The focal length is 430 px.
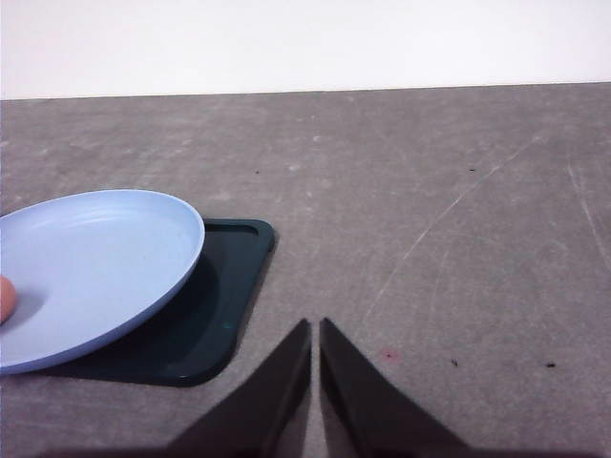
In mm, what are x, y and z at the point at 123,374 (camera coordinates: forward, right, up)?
(248, -109, -84)

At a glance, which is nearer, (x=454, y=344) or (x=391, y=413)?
(x=391, y=413)

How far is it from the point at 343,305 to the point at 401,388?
0.07 meters

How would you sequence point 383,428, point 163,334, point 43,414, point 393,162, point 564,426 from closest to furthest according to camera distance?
point 383,428 → point 564,426 → point 43,414 → point 163,334 → point 393,162

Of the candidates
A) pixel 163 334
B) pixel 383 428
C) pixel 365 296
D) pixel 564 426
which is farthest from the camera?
pixel 365 296

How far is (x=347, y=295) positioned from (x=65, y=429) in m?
0.18

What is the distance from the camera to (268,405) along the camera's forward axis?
3.03 inches

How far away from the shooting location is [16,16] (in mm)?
671

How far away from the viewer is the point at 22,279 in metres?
0.32

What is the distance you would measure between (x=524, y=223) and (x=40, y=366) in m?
0.35

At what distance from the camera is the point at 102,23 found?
0.67 m

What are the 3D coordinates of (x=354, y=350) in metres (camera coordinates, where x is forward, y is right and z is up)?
(0.102, 0.010, -0.029)

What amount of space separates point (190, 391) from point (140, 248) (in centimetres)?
14.3

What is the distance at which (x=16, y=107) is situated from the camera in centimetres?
71.1

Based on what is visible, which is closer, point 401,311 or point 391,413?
point 391,413

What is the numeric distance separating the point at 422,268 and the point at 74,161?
0.43 metres

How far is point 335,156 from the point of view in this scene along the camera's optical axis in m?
0.49

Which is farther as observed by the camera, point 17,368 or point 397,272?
point 397,272

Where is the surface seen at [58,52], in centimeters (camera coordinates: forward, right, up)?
(69.6, -40.9, 28.3)

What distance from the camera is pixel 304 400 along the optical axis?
0.09 meters

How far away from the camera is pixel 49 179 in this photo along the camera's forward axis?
477 millimetres

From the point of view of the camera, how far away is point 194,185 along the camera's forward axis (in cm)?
45.0

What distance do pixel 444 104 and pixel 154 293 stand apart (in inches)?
18.95
